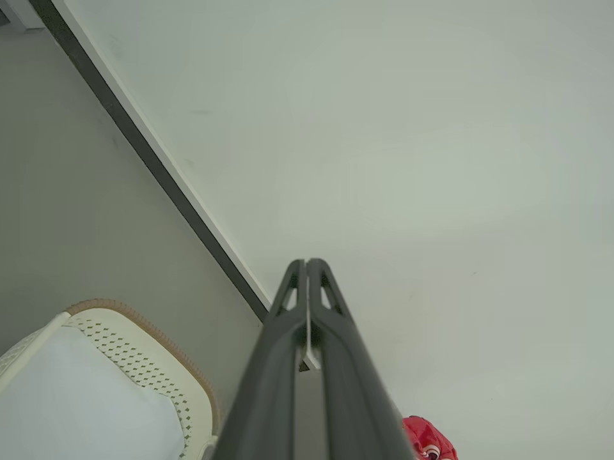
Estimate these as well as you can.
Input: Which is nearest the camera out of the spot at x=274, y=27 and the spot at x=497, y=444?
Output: The spot at x=274, y=27.
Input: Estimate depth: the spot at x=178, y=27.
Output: ~56.7 cm.
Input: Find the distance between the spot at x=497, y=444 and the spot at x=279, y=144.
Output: ~133.4 cm.
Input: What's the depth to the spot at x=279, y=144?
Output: ~65.4 cm.
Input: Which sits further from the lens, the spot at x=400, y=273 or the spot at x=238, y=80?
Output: The spot at x=400, y=273.
